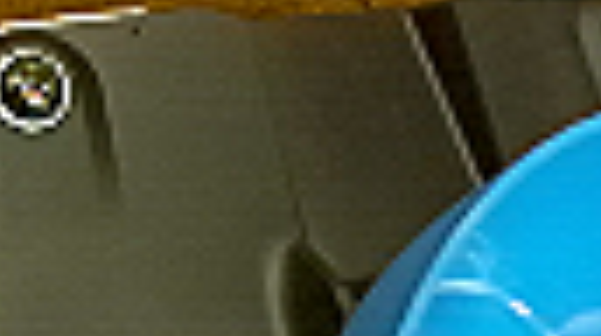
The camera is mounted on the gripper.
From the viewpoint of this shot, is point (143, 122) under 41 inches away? yes
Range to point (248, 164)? 18.1 inches
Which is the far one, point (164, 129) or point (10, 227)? point (164, 129)
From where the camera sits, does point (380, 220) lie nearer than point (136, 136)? no
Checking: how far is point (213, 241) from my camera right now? 17.0 inches
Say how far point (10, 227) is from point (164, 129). 5.0 inches
